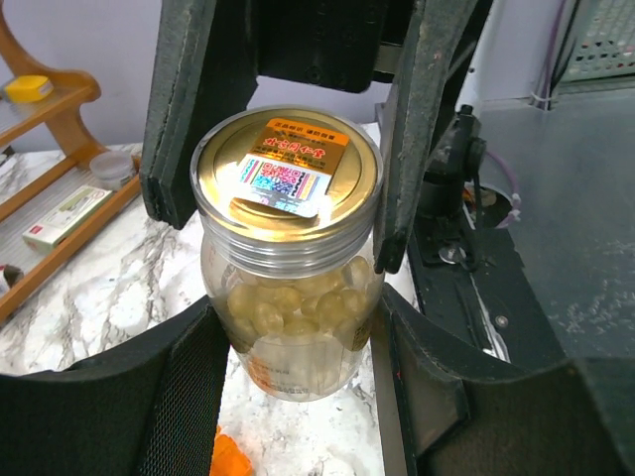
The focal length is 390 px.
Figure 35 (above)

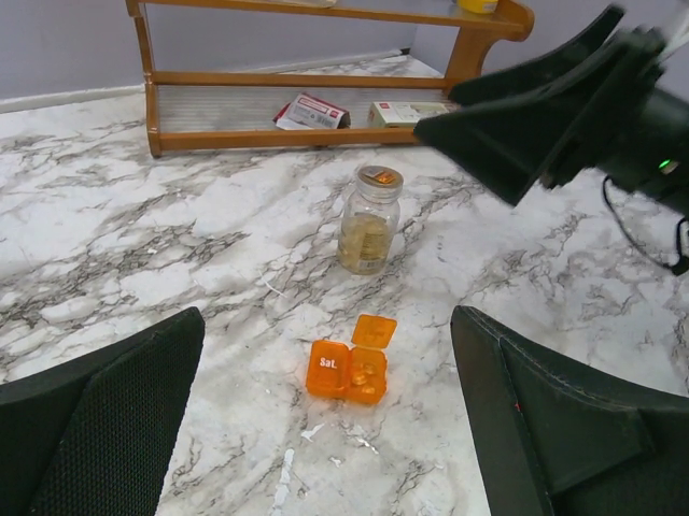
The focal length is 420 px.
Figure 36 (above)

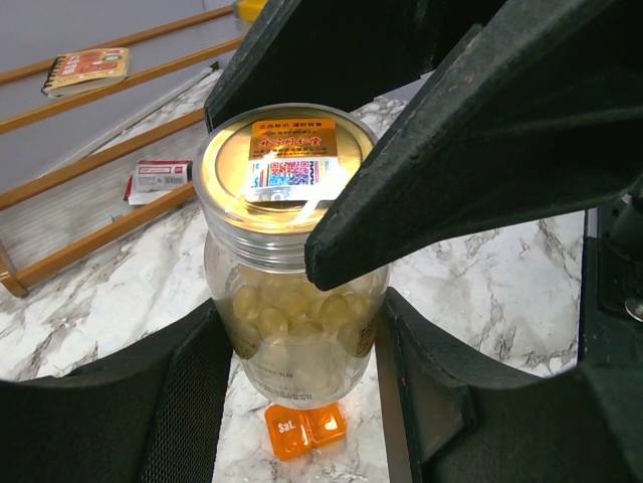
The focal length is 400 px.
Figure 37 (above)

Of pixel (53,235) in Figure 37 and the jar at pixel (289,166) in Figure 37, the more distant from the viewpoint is pixel (53,235) in Figure 37.
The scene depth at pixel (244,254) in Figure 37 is eight centimetres.
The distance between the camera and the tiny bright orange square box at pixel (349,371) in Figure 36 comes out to thirty-one centimetres.
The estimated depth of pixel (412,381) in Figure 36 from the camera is thirty-four centimetres.
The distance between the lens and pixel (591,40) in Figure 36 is twenty-eight centimetres.
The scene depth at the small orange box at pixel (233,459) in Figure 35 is thirty-one centimetres.
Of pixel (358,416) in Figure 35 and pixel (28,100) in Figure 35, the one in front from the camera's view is pixel (358,416) in Figure 35.
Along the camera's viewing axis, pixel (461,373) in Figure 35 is seven centimetres out.
